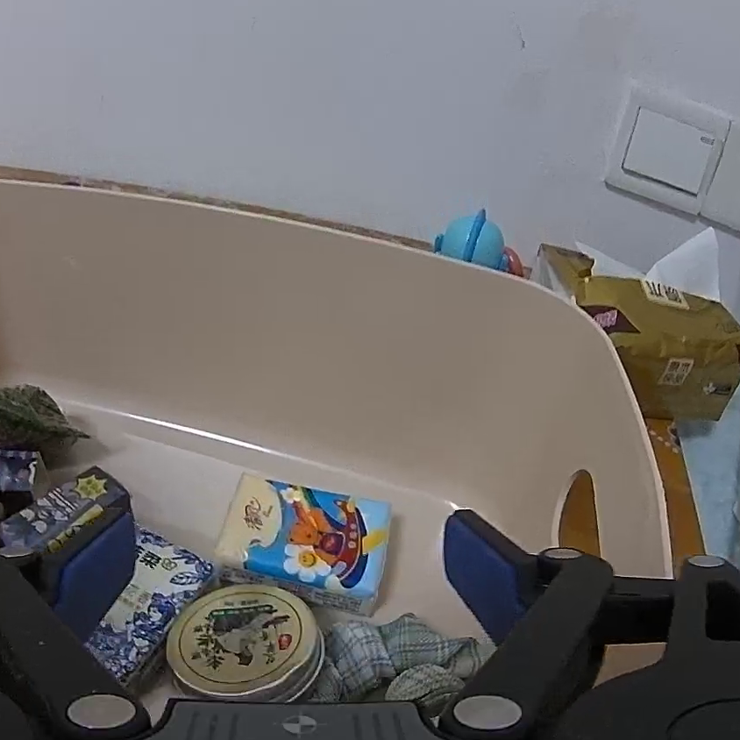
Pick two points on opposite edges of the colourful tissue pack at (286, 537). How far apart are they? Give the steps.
True size: about 6.5 cm
Edge pixels: (225, 525), (386, 558)
Size in pixels = sqrt((386 - 225)^2 + (558 - 525)^2) = 164 px
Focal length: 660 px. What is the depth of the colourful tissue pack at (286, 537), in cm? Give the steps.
Distance from the camera = focal length * true size / size in pixels = 660 * 6.5 / 164 = 26.2 cm
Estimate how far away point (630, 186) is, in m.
0.457
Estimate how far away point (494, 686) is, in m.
0.062
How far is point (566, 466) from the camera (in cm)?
22.3
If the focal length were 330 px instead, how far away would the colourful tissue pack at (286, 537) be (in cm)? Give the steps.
Distance from the camera = focal length * true size / size in pixels = 330 * 6.5 / 164 = 13.1 cm
